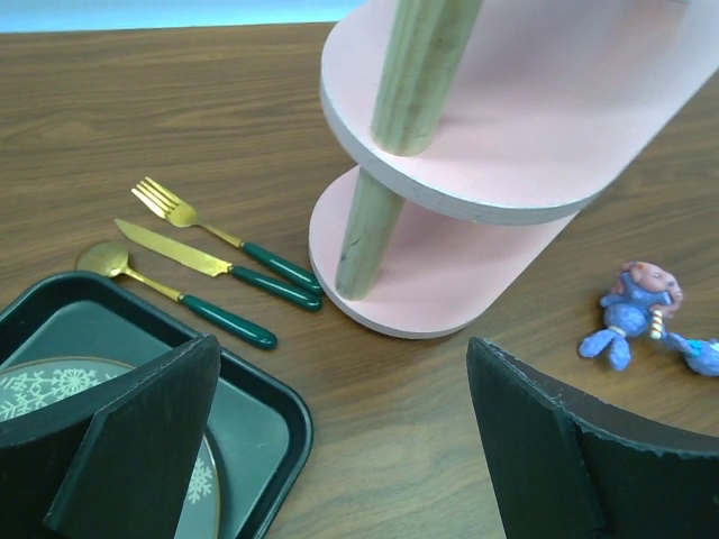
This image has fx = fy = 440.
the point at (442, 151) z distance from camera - 21.3 centimeters
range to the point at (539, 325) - 39.7 centimeters
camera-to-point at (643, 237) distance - 46.9 centimeters
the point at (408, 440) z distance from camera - 33.0 centimeters
